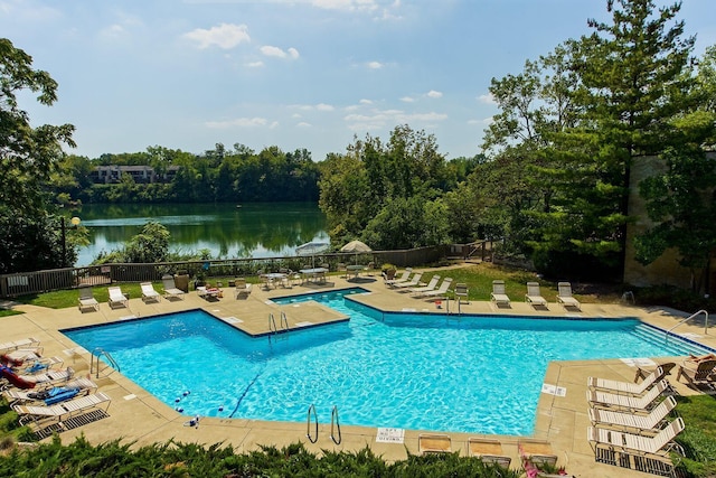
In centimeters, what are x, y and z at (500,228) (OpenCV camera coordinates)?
(820, -58, 2633)

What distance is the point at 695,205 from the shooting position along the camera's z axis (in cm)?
1506

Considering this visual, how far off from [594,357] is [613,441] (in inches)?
228

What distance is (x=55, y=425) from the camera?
753 centimetres

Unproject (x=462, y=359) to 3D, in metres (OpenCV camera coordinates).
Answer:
(2.72, 3.15, 11.93)

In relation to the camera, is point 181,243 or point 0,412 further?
point 181,243

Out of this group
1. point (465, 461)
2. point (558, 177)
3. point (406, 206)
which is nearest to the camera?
point (465, 461)

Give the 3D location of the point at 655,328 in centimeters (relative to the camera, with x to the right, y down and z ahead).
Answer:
(872, 263, 1345)

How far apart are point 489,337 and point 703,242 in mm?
7788

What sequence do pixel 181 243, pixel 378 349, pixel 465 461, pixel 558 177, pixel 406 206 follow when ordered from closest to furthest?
pixel 465 461
pixel 378 349
pixel 558 177
pixel 406 206
pixel 181 243

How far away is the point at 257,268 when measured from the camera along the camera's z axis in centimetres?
2100

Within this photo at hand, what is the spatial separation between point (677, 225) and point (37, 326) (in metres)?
20.9

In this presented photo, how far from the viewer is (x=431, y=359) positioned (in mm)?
11898

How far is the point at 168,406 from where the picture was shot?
8.41 m

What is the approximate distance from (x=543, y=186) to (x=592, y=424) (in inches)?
543

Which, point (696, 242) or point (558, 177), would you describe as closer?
point (696, 242)

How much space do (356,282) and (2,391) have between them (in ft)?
43.0

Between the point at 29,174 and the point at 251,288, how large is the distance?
9.27 meters

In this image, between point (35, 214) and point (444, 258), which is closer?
point (35, 214)

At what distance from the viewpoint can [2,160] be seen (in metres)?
16.9

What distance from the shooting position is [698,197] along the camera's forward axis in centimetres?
1521

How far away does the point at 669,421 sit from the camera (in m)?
7.61

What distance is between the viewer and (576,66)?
21.9 meters
